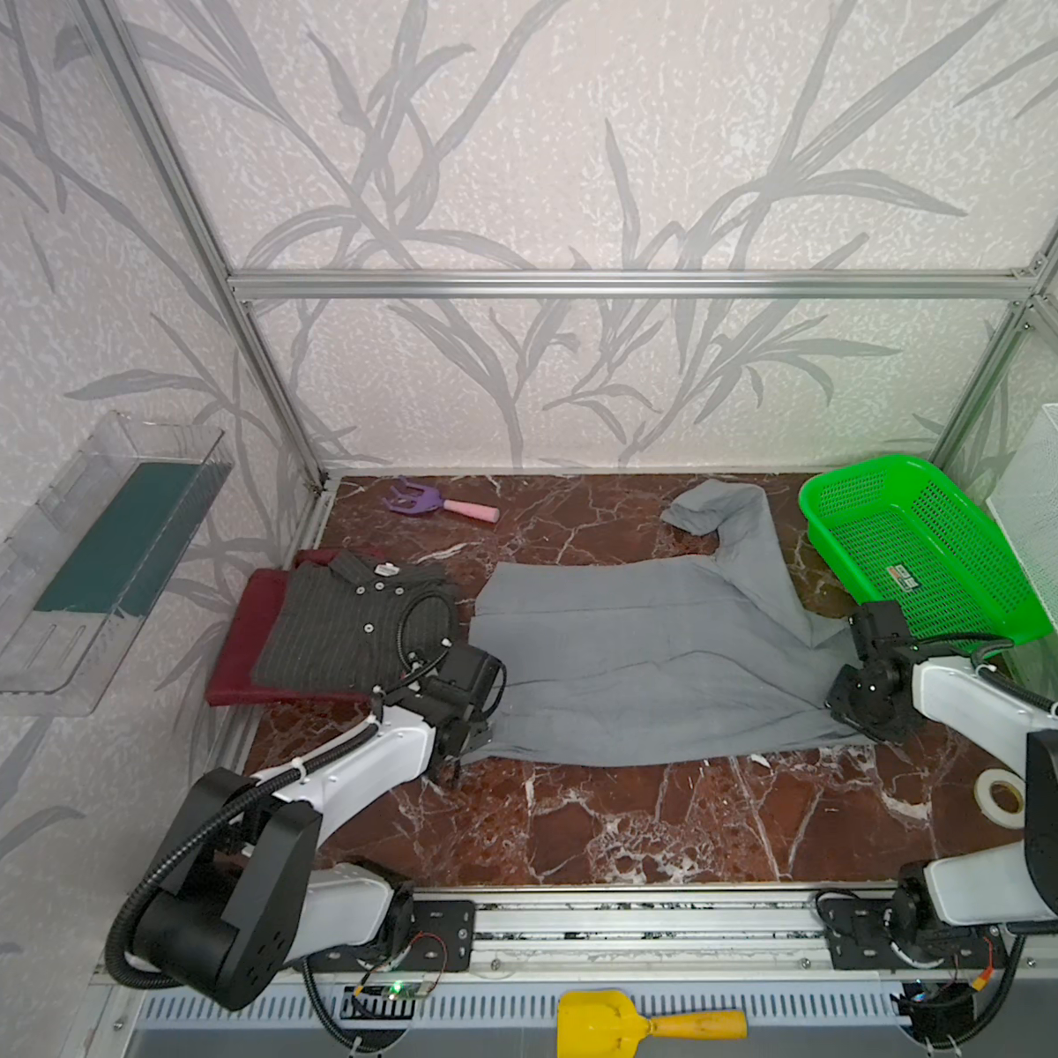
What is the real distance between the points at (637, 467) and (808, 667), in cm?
51.6
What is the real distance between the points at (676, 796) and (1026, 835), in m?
0.46
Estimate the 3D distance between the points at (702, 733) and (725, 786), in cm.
7.4
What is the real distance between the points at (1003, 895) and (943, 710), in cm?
15.6
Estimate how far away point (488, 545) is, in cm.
114.4
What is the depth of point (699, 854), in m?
0.82
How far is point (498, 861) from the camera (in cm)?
81.3
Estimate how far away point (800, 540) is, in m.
1.15
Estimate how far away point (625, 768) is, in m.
0.89
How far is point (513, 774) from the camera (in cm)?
88.6
